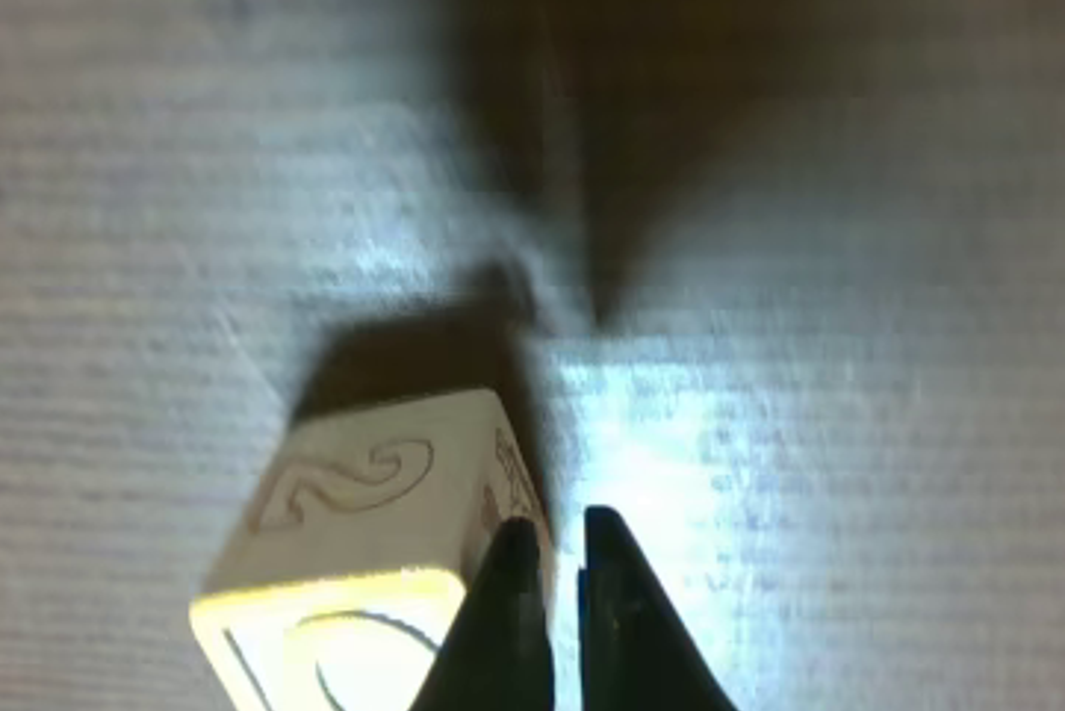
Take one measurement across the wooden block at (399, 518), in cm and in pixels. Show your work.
Physical span ≈ 4.2 cm
Edge pixels: (235, 704), (501, 404)
Span in the image = √((501 − 235)² + (704 − 404)²) = 401 px
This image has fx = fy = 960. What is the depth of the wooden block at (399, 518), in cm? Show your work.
Depth = focal length × physical span ÷ span in the image = 960 × 4.2 ÷ 401 = 10.1 cm
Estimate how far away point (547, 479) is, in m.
0.12
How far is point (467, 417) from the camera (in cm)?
11.2
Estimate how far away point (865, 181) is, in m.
0.10
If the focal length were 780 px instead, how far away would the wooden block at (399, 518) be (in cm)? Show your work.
Depth = focal length × physical span ÷ span in the image = 780 × 4.2 ÷ 401 = 8.2 cm
